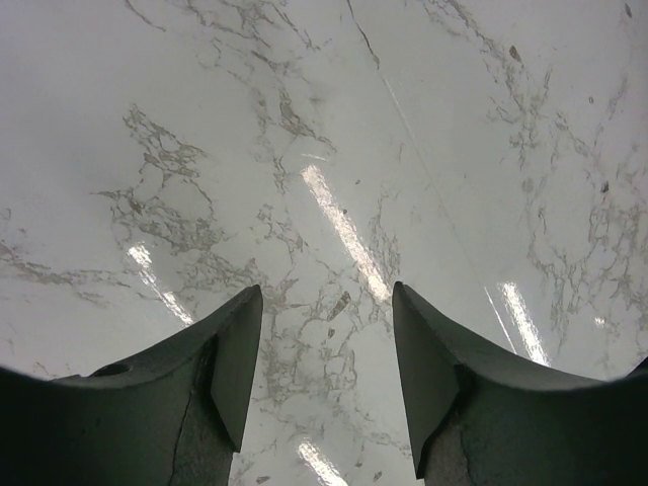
The photo places the surface at (x=553, y=187) at a depth of 13.7 in.
Measured from the camera, the surface at (x=9, y=350) is 9.0 in away.
The range from the camera to the surface at (x=425, y=117) is 11.5 in.
The actual distance between the surface at (x=296, y=434) and the surface at (x=9, y=350) is close to 7.8 in.
From the look of it, the surface at (x=296, y=434) is 12.1 in from the camera.
From the viewpoint of this photo, the surface at (x=348, y=463) is 13.0 in away.
Relative to the camera, the surface at (x=617, y=179) sits at a depth of 14.8 in.
The surface at (x=397, y=92) appears at a camera distance of 11.0 in.
